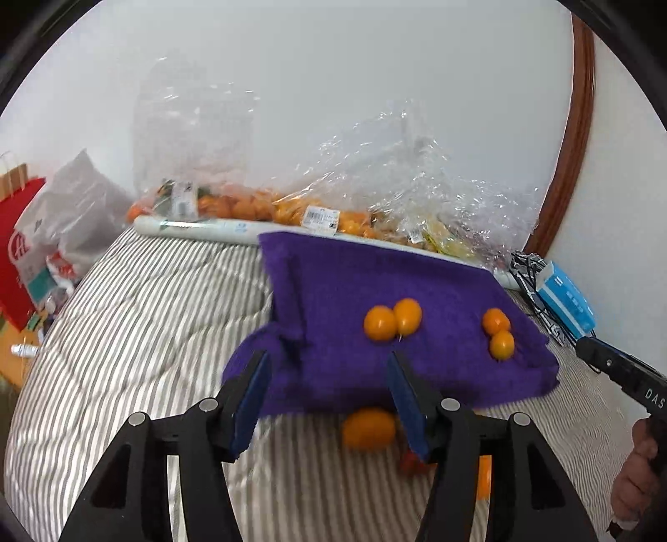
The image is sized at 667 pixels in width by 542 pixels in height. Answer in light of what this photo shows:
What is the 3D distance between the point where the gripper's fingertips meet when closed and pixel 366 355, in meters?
0.102

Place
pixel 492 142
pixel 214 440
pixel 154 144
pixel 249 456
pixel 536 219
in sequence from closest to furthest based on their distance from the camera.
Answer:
pixel 214 440, pixel 249 456, pixel 154 144, pixel 492 142, pixel 536 219

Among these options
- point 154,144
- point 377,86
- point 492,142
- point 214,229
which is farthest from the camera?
point 492,142

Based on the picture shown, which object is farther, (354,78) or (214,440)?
(354,78)

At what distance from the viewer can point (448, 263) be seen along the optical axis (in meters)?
0.351

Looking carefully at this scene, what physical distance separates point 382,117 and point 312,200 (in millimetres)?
177

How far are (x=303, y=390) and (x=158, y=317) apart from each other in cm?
16.4

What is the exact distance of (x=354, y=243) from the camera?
324mm

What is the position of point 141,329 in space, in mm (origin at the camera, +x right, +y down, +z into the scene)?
(-176, 37, 191)

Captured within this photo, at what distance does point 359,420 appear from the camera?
0.152 metres

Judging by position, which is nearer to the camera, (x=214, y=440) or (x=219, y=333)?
(x=214, y=440)

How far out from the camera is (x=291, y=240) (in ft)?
0.966

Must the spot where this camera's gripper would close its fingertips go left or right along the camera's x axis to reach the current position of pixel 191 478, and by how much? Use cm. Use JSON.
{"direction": "left", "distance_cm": 3.4}

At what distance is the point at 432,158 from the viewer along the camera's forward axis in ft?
1.365

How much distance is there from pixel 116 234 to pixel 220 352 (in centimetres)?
38.0

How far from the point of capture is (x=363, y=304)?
280 millimetres

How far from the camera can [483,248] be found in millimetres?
381

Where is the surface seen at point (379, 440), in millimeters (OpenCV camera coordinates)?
(34, 99, 146)

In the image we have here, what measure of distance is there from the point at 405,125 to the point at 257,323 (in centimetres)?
35.4

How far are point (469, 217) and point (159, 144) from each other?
0.493 meters

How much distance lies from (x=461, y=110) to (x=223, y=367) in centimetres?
57.9

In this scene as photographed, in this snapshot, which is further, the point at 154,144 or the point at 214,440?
the point at 154,144

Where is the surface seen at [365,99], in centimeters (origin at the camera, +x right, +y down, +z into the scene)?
(6.4, -33.4, 35.6)

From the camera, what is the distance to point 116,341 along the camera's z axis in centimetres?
17.1

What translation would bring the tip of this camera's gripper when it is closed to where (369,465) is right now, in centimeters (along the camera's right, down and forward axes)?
(2.9, 8.9, 1.7)

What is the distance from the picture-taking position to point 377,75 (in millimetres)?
327

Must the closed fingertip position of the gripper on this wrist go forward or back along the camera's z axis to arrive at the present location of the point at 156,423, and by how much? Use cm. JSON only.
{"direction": "back", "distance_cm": 6.7}
